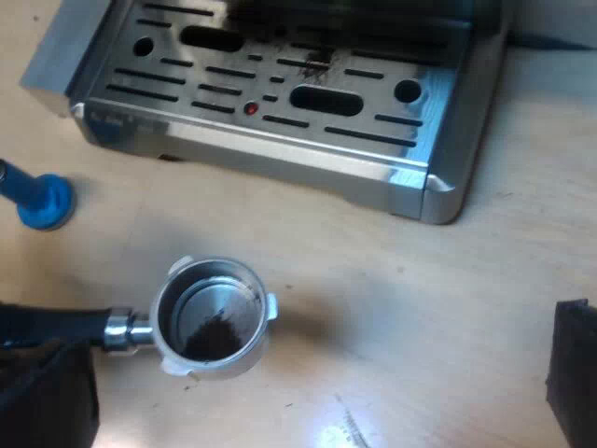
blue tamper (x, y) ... x=42, y=201
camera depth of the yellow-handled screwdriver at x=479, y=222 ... not in frame
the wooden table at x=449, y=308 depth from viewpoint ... 15.9 in
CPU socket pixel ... no CPU socket visible
